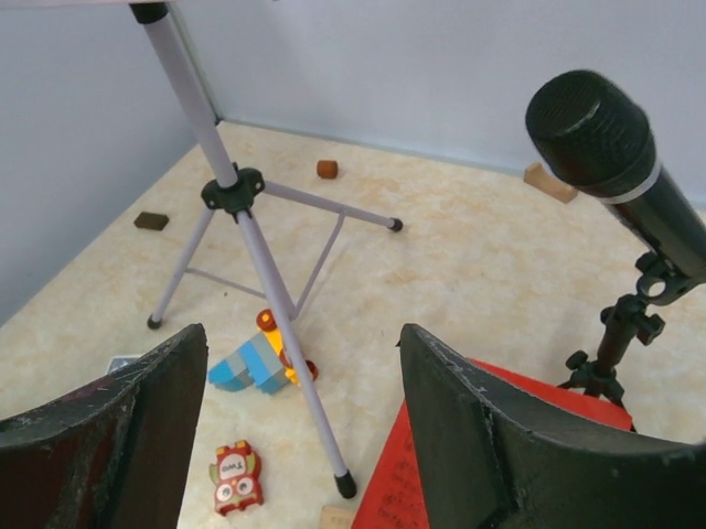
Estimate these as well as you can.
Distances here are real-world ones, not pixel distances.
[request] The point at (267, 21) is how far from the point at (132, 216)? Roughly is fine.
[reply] Close to 43 cm.
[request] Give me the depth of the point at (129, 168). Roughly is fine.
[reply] Depth: 93 cm.
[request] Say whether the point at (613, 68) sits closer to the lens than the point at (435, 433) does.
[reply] no
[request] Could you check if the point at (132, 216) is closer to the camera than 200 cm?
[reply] yes
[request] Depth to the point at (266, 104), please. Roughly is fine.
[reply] It's 97 cm away.
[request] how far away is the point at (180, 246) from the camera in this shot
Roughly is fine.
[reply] Estimated at 79 cm.
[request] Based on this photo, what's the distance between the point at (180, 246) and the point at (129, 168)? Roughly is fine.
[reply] Straight line: 27 cm.
